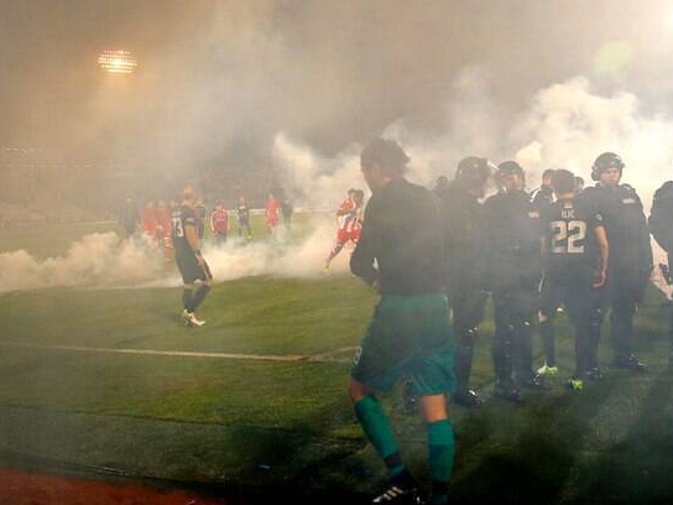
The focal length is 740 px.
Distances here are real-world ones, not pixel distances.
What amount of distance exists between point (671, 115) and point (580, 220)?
88.9 ft

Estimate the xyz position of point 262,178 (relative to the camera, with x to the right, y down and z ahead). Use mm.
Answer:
(-4289, -4289, 43059)

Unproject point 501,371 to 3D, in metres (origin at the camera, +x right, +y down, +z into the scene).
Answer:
(1.29, 0.93, 5.79)

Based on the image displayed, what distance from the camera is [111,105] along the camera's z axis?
40.6 meters

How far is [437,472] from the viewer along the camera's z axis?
3.65 meters

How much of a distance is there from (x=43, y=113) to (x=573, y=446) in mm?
38340

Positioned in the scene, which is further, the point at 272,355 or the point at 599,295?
the point at 272,355

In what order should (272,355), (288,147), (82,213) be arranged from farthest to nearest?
(82,213)
(288,147)
(272,355)

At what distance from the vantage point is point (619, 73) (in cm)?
2961

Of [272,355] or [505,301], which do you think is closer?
[505,301]

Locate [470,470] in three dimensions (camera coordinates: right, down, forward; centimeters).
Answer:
(77, 125, 423)

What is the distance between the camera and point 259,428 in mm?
5331

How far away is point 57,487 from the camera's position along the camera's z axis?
176 inches

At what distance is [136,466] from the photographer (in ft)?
15.5

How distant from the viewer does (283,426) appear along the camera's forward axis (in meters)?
5.34

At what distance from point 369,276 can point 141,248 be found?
1928cm

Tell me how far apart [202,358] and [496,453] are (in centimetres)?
435

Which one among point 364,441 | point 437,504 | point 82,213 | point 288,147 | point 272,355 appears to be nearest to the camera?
point 437,504

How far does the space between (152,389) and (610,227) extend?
14.1 feet

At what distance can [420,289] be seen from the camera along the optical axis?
3.76 metres

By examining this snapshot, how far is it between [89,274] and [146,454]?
14.8m

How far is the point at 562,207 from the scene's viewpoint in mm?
6102

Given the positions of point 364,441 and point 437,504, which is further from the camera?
point 364,441
